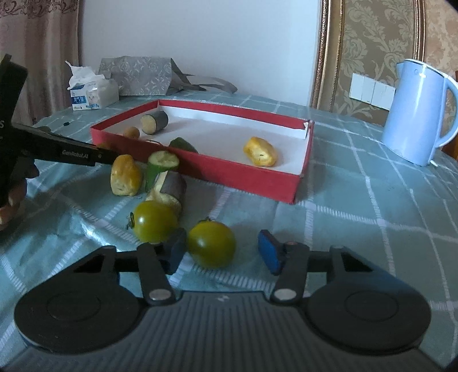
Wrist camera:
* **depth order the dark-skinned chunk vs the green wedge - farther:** green wedge
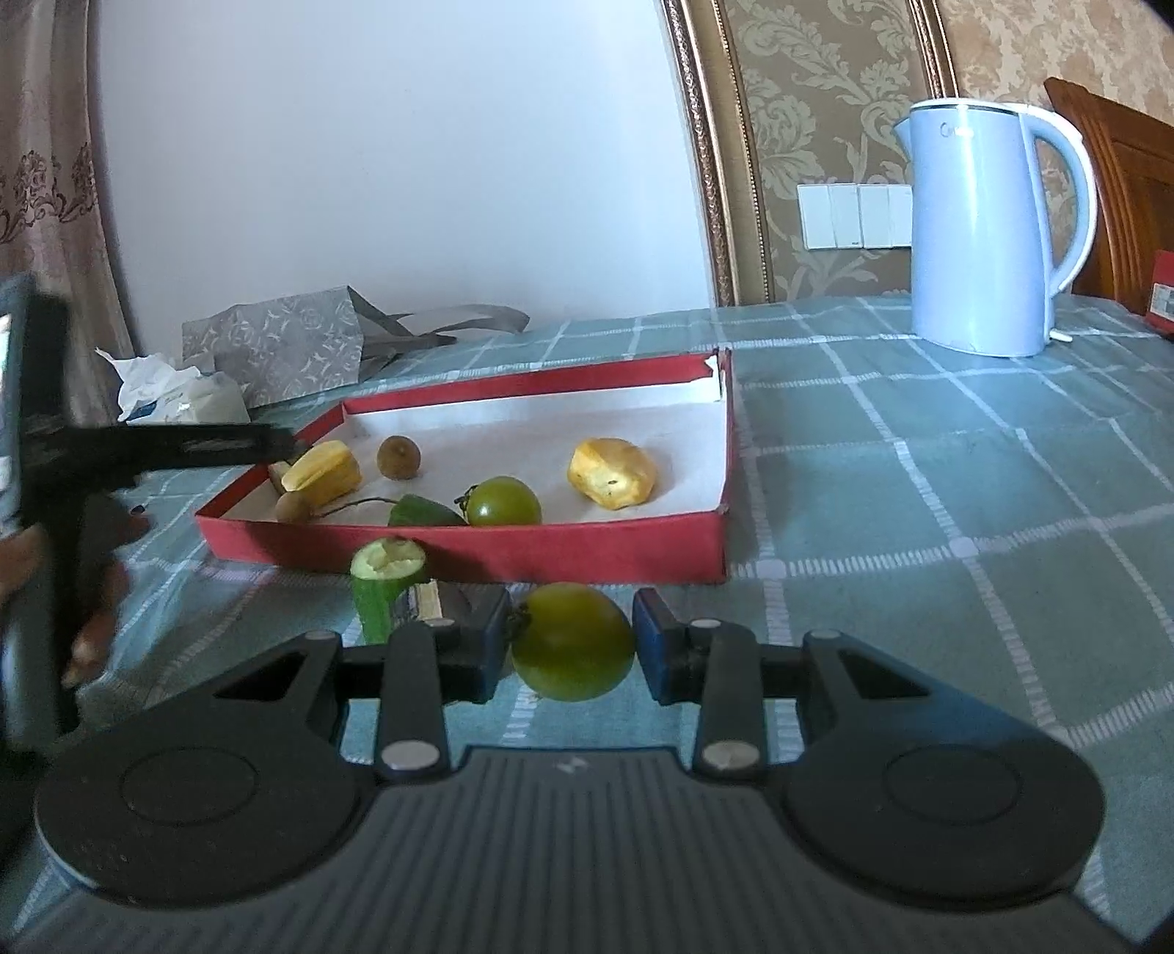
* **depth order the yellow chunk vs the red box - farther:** yellow chunk
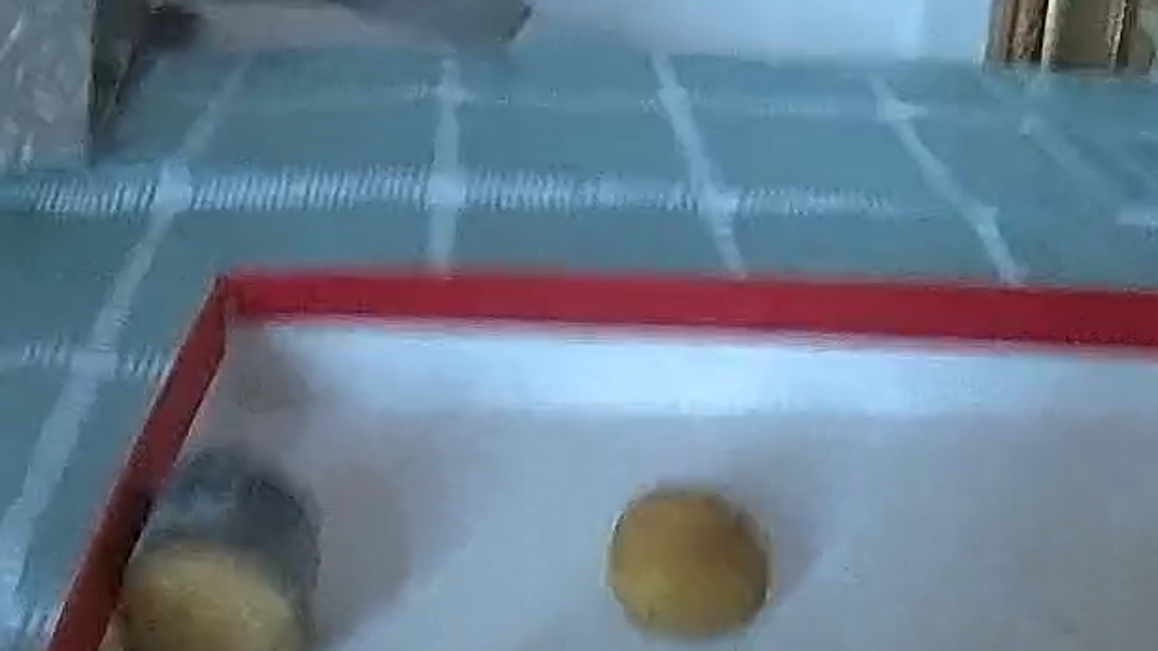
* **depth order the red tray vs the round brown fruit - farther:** red tray
